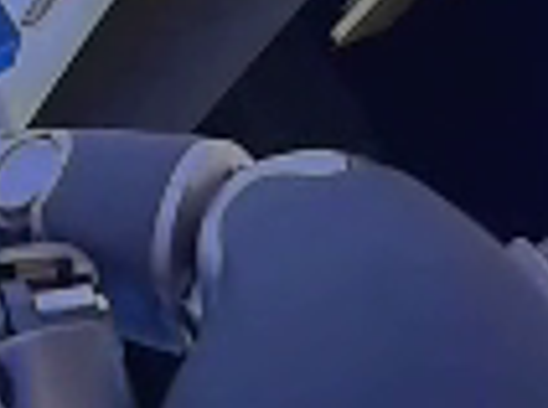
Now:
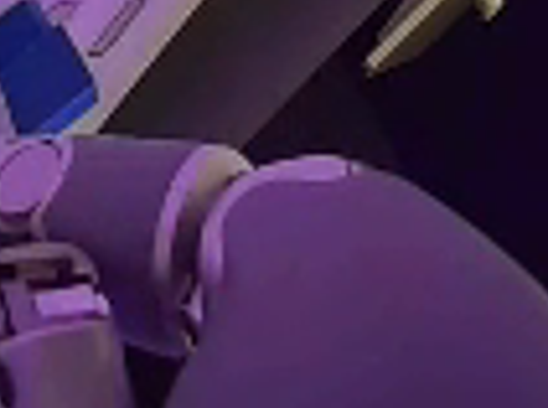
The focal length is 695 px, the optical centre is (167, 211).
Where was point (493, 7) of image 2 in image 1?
out of view
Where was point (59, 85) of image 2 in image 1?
out of view
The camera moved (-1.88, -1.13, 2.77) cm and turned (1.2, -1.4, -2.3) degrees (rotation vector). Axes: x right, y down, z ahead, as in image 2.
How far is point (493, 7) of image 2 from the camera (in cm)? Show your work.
Match in image 1: out of view, so can't triangulate
Estimated depth: about 189.5 cm
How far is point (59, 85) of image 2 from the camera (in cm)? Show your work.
Match in image 1: out of view, so can't triangulate
Estimated depth: about 15.9 cm
